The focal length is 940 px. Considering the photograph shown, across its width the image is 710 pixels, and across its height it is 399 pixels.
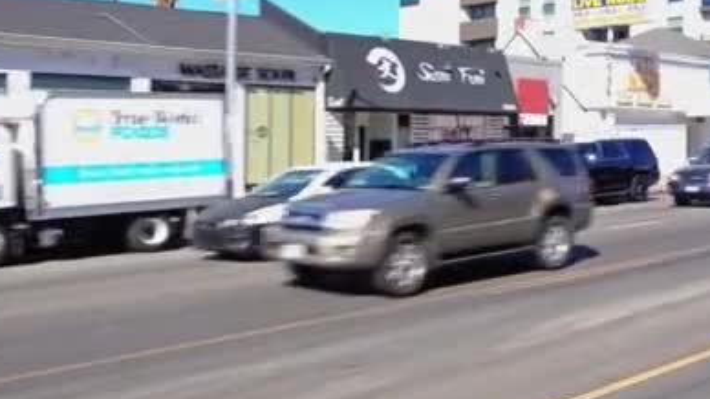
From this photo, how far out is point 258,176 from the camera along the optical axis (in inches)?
1040

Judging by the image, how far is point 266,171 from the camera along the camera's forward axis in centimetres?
2657

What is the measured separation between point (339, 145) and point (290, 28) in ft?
13.4

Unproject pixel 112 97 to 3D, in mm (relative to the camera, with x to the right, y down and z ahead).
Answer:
(-4038, -1692, 15684)

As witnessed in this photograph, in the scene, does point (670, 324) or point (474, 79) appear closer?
point (670, 324)

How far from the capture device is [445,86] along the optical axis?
30.3 metres

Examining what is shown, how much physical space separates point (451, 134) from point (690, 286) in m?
20.9

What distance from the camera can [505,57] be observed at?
33.6 meters

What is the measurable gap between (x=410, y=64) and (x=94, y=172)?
15586 mm

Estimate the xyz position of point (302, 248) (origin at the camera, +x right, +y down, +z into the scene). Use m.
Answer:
(-0.60, 0.56, 10.91)

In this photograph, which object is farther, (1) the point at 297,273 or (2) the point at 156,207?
(2) the point at 156,207

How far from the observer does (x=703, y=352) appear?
7703 mm

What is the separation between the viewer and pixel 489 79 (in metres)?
31.9

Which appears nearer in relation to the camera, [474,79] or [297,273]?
[297,273]

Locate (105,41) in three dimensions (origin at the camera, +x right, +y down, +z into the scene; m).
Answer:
(-6.08, -3.85, 22.89)

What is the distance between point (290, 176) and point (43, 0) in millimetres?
12402

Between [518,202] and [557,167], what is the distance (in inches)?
49.9

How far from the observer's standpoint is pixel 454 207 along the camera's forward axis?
11.4 meters

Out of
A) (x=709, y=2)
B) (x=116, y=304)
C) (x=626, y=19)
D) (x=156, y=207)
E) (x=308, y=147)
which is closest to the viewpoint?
(x=116, y=304)

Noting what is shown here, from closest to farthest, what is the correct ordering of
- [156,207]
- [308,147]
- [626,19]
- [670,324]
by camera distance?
1. [670,324]
2. [156,207]
3. [308,147]
4. [626,19]

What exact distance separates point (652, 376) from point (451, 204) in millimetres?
4690

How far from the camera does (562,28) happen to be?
2946 inches

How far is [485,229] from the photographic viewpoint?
38.7ft
